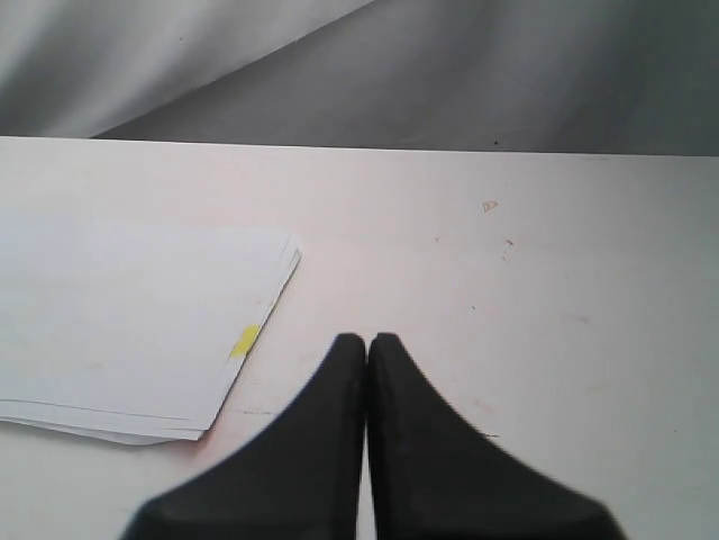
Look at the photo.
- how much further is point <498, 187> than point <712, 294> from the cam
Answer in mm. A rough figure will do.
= 156
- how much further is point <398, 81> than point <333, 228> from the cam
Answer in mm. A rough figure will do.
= 376
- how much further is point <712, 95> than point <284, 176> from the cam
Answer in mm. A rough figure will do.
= 213
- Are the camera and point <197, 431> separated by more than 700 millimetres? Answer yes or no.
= No.
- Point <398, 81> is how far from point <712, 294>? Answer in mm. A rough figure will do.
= 595
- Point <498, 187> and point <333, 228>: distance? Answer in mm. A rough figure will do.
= 187
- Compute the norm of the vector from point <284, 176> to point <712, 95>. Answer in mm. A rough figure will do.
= 658
